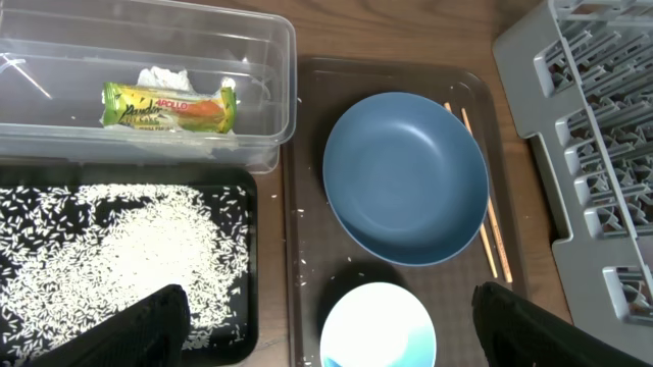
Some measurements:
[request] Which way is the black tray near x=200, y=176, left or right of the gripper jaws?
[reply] left
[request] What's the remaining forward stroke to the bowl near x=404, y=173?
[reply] around 0.310m
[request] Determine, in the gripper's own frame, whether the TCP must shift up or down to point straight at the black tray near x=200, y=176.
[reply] down
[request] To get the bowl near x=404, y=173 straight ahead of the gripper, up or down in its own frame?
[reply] down
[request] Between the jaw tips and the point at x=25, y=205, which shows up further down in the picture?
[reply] the jaw tips
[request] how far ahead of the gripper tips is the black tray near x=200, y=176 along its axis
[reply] around 0.252m
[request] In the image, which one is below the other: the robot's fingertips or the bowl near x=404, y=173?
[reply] the robot's fingertips
